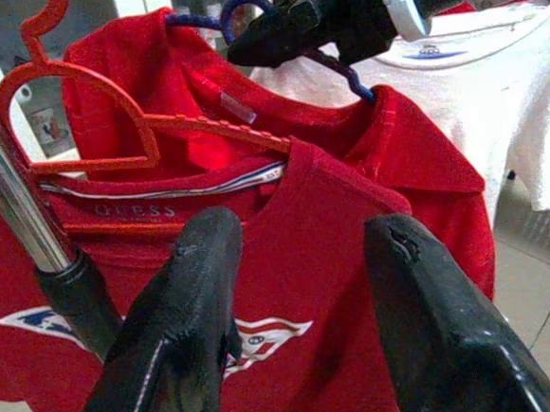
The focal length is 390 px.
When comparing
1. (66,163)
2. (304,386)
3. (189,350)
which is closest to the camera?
(189,350)

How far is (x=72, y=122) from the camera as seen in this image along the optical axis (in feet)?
0.949

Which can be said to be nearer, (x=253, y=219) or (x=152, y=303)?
(x=152, y=303)

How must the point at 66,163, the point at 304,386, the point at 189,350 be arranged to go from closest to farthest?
the point at 189,350, the point at 66,163, the point at 304,386

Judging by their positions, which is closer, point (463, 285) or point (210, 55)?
point (463, 285)

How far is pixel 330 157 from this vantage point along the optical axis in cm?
19.7

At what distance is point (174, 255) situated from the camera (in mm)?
76

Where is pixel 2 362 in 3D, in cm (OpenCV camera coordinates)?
(-21.1, 12.1, 29.7)

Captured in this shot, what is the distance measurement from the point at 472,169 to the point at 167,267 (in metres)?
0.214

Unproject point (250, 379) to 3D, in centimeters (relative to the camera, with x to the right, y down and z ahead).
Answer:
(-2.0, 14.5, 32.6)

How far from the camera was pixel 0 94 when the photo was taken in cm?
16.6

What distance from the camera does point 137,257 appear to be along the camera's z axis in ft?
0.711

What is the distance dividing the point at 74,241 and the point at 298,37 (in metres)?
0.166

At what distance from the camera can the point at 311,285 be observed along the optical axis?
0.822 feet

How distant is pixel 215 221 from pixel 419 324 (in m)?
0.047

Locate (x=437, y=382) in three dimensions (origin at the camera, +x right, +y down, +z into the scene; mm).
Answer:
(26, 28, 63)

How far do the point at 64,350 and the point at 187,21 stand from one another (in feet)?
0.838

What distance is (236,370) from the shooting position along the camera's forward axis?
1.037 ft

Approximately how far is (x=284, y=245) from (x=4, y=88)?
156 mm

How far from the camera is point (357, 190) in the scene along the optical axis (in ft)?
0.665

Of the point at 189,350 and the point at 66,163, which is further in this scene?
the point at 66,163

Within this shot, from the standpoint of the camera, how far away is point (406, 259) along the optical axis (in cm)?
7.5

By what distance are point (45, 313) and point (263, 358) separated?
6.32 inches
